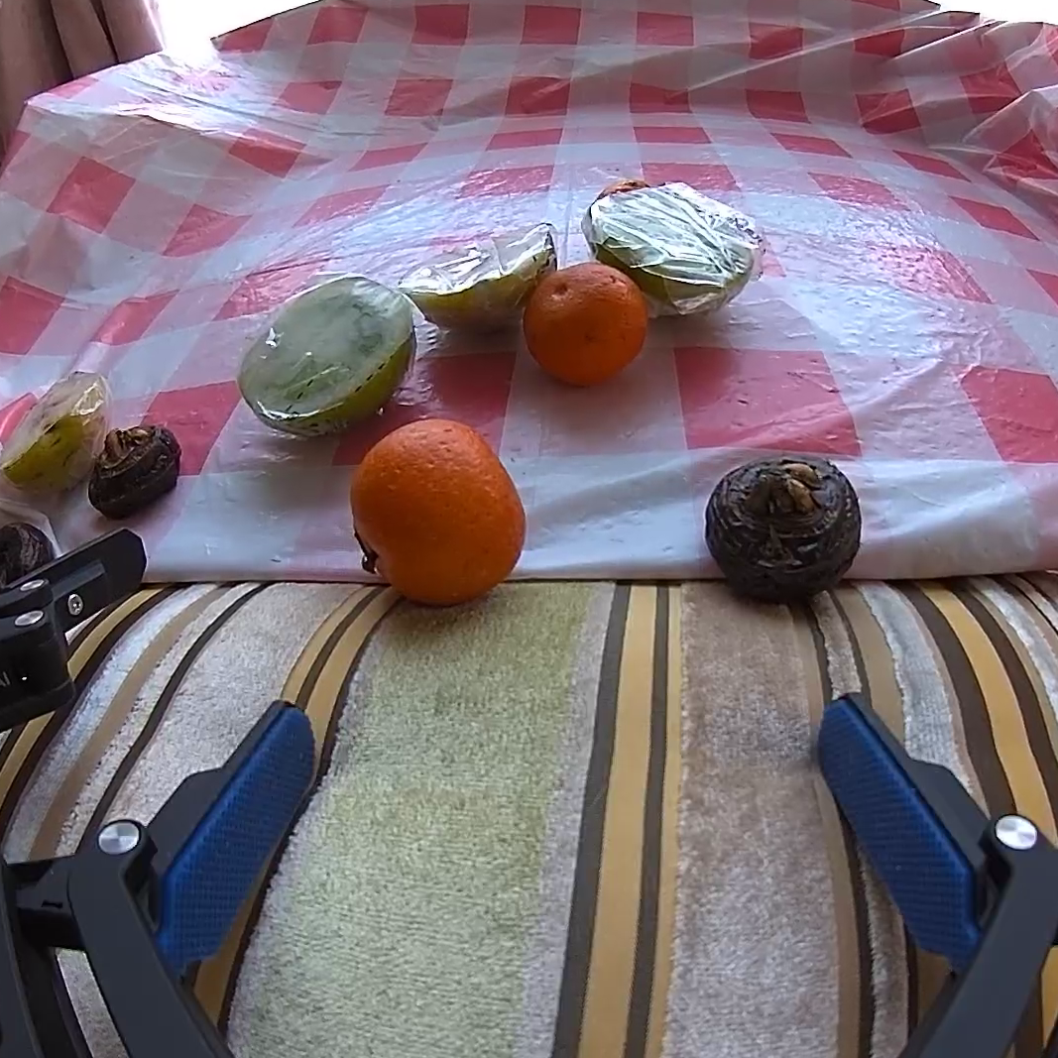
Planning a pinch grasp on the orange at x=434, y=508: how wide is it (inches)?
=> 1.5 in
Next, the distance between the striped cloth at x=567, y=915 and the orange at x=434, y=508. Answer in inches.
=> 3.3 in
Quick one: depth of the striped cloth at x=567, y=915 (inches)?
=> 3.1 in
